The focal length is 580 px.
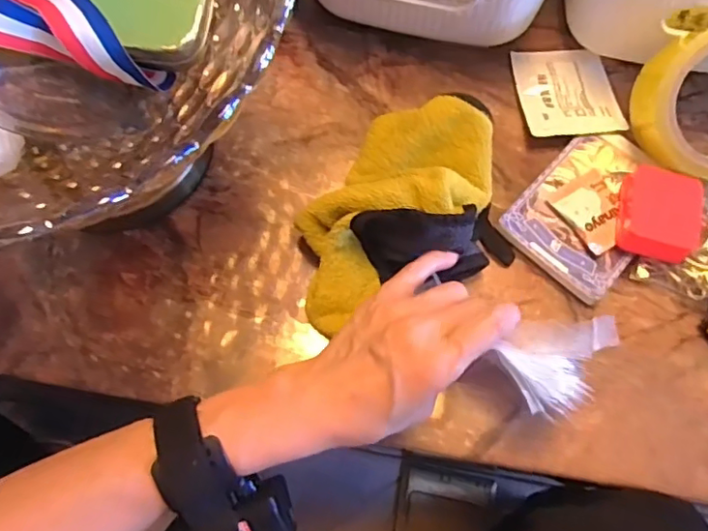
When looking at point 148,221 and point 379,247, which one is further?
point 148,221

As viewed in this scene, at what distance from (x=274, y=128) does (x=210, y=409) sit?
0.762 ft

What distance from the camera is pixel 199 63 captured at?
1.019ft

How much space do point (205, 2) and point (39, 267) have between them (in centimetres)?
23.9

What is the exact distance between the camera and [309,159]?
0.44 meters

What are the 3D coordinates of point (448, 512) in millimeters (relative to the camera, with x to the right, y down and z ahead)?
(118, 312, 758)

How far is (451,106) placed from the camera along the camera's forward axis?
0.40 m

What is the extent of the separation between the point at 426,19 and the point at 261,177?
0.571 ft

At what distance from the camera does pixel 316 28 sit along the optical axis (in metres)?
0.48

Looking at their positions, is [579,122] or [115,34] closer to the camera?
[115,34]

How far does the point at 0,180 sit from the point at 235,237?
0.521 ft

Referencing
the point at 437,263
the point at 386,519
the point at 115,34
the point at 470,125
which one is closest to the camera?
the point at 115,34

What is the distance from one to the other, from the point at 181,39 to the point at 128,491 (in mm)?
226

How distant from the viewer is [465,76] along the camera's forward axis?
467 mm

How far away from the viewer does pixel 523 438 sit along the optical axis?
37.3cm

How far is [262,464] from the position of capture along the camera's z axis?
0.30 metres

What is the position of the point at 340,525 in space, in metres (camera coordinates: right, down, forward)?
(-0.018, 0.333, 0.763)

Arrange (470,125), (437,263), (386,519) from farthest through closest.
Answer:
(386,519)
(470,125)
(437,263)

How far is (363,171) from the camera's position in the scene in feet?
1.36

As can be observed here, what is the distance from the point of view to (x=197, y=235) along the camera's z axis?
418 millimetres

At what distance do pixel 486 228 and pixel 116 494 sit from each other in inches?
10.98

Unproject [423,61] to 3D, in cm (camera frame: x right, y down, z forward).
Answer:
(5.6, -17.0, 47.5)

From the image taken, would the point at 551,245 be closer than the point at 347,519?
Yes
